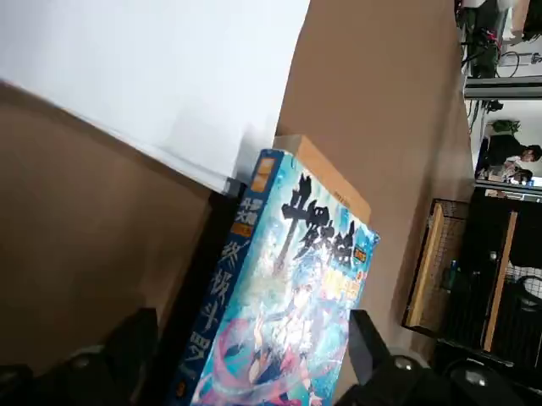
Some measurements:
Operator: How far ahead of your fingertips is the book, counting only the way the gripper faces in inches?
Robot: Approx. 0.6 in
Operator: how much left or right till im lined up with the book
I need it in inches.
Robot: Right by 0.2 in
Operator: Teleop question: on the wrist feed, do I drive up or down to aim at the book?
Robot: Down
